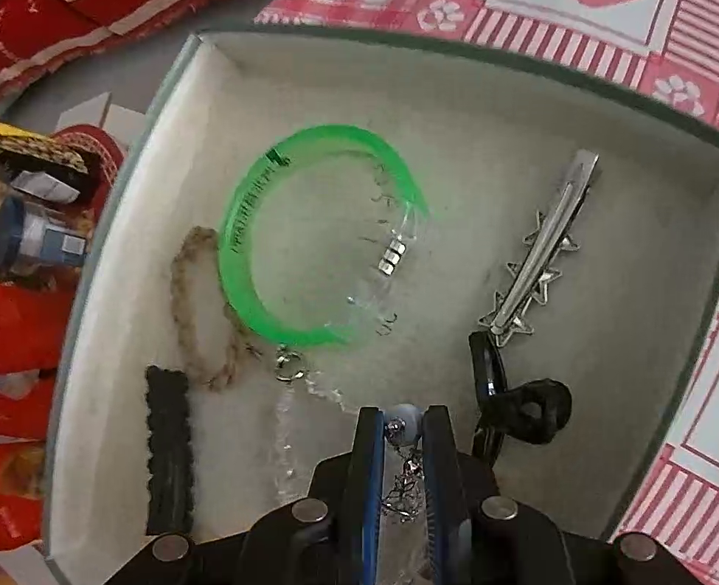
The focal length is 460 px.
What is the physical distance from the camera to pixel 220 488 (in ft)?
0.537

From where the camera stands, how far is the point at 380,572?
13.3 centimetres

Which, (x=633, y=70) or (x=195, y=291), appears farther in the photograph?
(x=195, y=291)

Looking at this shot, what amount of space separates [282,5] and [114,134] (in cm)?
94.2

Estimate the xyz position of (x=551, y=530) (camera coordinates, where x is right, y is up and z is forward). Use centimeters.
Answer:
(3.3, -4.2, 6.7)

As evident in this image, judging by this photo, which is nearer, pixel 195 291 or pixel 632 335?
pixel 632 335

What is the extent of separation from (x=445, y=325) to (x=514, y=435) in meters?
0.040

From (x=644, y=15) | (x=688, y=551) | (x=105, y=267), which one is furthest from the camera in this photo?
(x=105, y=267)

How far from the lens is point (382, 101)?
0.499ft

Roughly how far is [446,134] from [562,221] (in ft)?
0.160

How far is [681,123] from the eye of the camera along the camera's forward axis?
0.089 metres

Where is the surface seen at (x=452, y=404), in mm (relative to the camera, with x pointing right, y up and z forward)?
(28, -34, 131)

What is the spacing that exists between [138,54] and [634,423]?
147.9 cm

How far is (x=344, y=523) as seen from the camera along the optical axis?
0.251 ft

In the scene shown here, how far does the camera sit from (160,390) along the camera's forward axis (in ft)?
0.576

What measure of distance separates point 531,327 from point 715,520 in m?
0.091

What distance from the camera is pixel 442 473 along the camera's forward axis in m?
0.089

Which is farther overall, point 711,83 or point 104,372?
point 104,372

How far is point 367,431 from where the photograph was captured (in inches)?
4.24

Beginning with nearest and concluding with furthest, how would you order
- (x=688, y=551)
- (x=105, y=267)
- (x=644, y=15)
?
(x=688, y=551), (x=644, y=15), (x=105, y=267)

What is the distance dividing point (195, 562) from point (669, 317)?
12.5 centimetres

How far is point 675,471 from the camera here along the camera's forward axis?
0.345 feet

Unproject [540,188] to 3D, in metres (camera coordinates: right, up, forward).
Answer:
(0.054, 0.032, 0.128)
